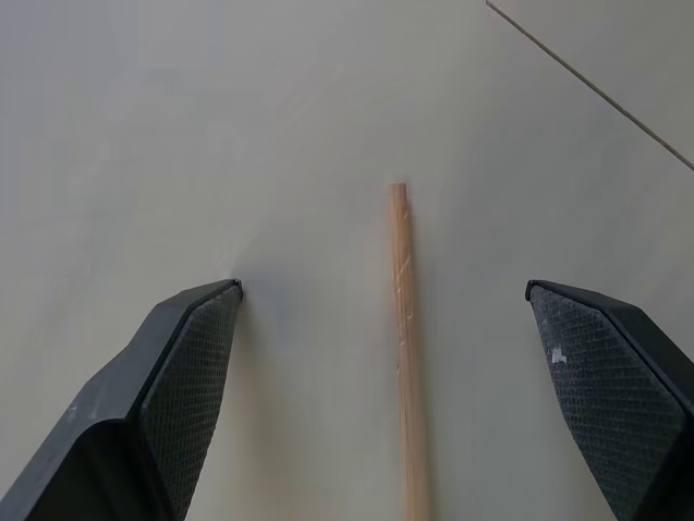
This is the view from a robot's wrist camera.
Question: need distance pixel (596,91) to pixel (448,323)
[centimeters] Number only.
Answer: 9

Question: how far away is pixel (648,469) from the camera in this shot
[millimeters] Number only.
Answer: 61

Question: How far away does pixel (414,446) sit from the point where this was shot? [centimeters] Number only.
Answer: 10

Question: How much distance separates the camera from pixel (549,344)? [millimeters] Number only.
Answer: 94

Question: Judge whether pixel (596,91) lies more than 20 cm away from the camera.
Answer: No

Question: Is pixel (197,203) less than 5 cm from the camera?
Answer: No

